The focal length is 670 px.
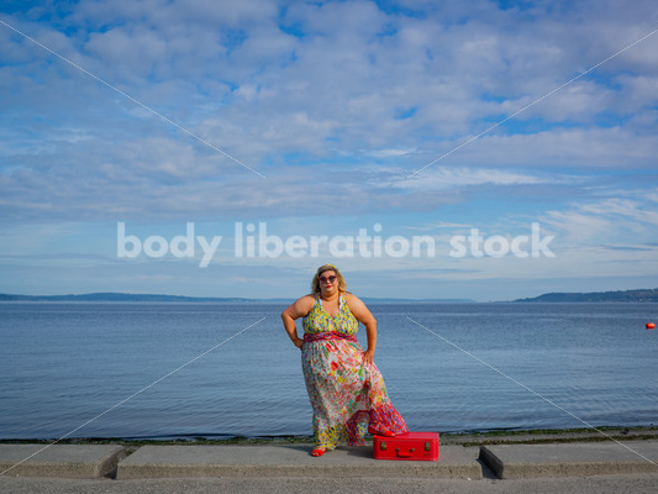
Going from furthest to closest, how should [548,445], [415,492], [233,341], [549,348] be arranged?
[233,341], [549,348], [548,445], [415,492]

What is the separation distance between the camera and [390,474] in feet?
18.7

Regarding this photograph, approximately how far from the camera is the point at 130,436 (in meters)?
10.1

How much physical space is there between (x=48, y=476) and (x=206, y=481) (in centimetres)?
144

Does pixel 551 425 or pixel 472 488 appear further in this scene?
pixel 551 425

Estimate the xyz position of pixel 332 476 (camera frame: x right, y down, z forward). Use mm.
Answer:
(32, 1977, 5741)

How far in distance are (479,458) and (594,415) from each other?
647 centimetres

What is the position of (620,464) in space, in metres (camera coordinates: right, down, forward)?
(2.54, 1.90, 5.78)

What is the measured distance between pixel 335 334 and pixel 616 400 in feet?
31.0

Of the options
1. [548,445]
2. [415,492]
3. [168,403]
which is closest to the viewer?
[415,492]

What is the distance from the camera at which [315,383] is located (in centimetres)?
621

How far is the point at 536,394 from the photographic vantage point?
14196 millimetres

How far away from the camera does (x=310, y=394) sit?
6.33 m

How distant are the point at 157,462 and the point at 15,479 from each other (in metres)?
1.19

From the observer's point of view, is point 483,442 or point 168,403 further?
point 168,403

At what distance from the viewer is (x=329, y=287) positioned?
6160 mm

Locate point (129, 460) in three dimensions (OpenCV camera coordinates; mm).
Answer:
(-1797, 1916, 6002)

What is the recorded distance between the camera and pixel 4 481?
571cm

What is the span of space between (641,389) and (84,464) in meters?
13.0

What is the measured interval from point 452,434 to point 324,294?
15.4 feet

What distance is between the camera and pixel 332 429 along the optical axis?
6.32 meters

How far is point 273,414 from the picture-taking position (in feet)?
39.1

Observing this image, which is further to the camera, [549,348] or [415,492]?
[549,348]
